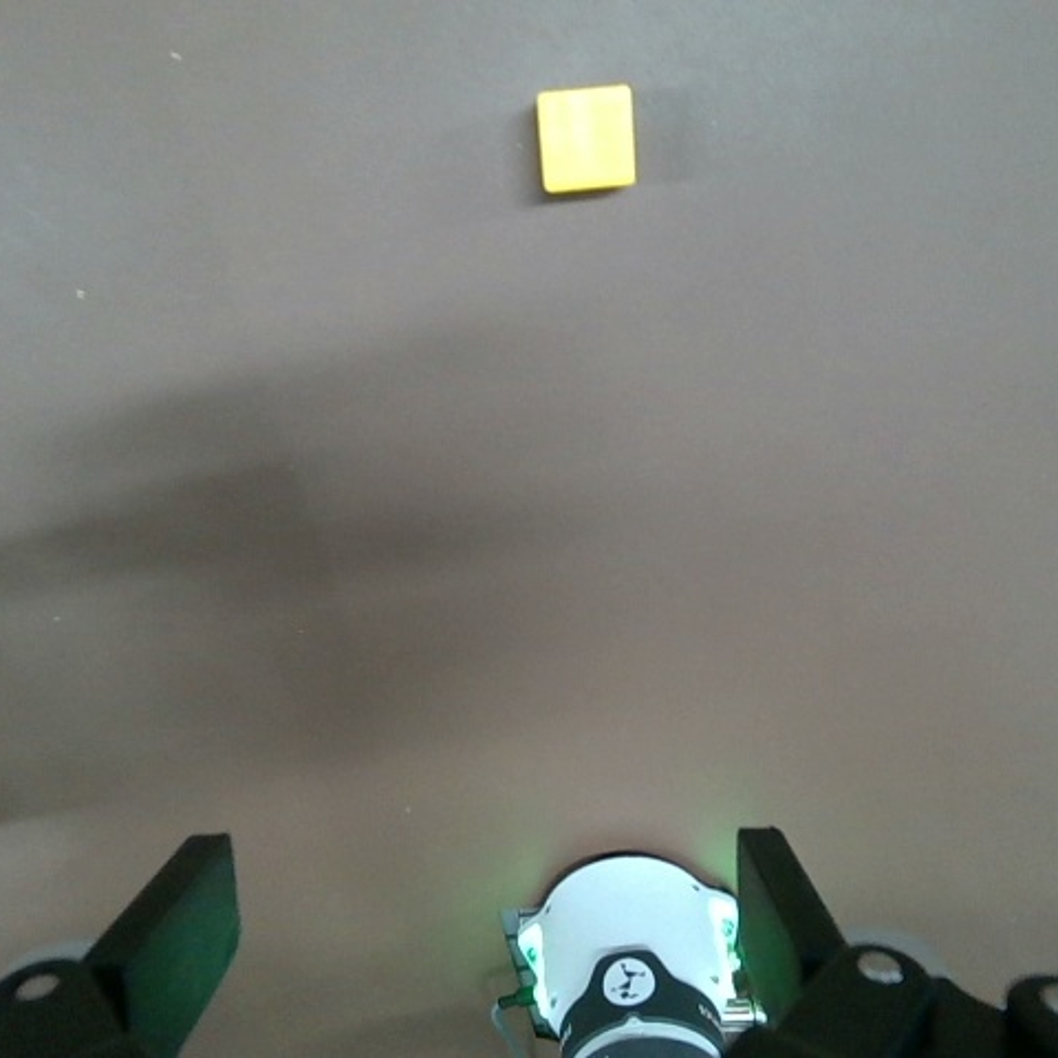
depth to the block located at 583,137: 46.2 centimetres.
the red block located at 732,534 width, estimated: Can't see any red block.
